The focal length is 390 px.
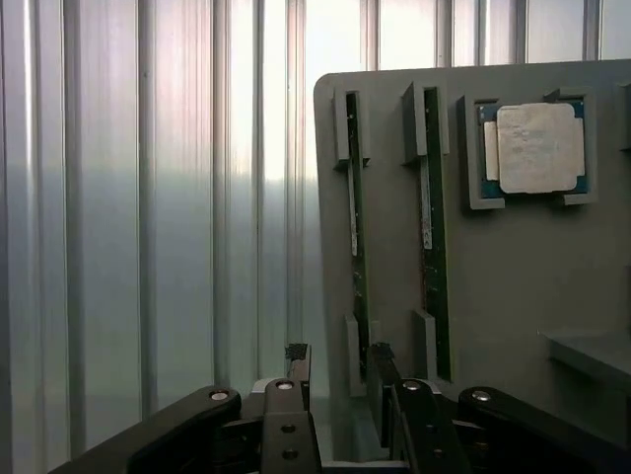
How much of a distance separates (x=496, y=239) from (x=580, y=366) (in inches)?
2.78

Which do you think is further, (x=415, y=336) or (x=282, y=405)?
(x=415, y=336)

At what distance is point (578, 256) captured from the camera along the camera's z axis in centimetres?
20.1

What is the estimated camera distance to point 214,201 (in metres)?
0.210

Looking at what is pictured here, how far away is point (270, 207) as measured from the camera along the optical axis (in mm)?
209

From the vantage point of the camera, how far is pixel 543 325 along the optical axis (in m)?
0.201

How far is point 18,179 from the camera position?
209 mm

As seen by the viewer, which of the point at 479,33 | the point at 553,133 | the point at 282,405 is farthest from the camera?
the point at 479,33

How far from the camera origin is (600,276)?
0.201 m

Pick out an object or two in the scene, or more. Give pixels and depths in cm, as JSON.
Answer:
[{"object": "square silver processor", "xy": [538, 148], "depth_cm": 18.7}, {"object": "grey parts tray", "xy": [493, 296], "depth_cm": 20.0}]

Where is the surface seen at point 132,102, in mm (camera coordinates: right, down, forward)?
(-98, -76, 209)

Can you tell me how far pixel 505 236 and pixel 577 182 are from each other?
0.042 metres

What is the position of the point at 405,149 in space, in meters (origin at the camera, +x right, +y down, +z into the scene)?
(0.046, -0.047, 0.196)

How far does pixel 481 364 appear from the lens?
0.200 meters

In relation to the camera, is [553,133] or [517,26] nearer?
[553,133]

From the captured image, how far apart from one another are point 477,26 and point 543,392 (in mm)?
198

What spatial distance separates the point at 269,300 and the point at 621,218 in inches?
7.49

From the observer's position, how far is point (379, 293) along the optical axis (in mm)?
198
